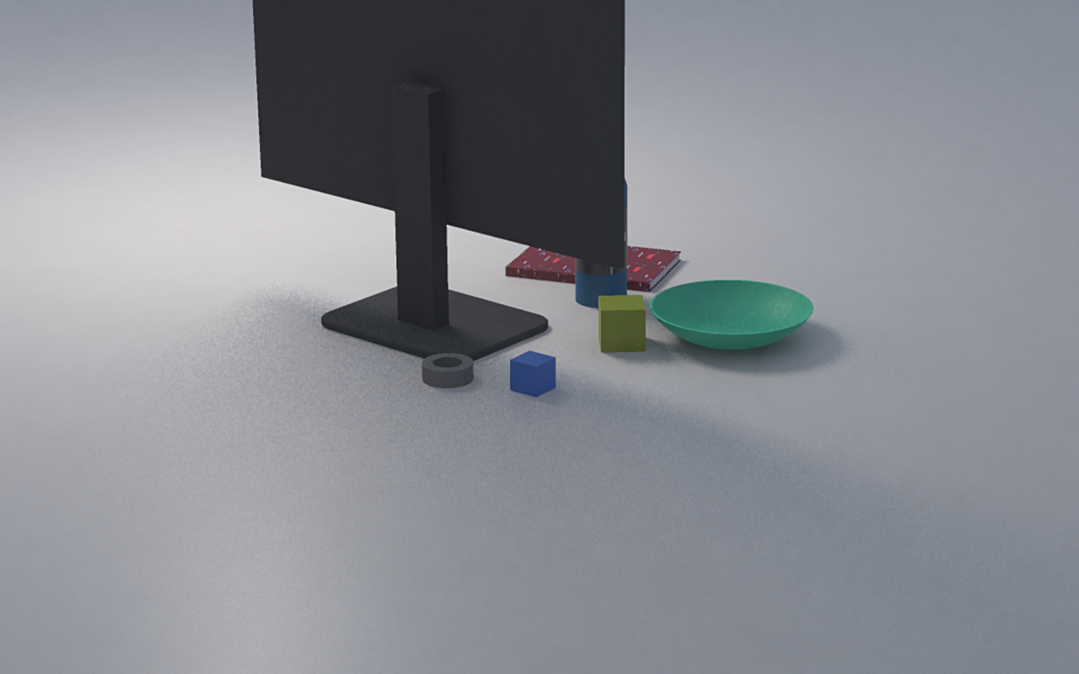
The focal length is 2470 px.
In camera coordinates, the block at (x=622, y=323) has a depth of 2.69 meters.
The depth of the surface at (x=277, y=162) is 2.87 meters.
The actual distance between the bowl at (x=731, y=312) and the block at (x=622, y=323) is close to 0.17 meters.
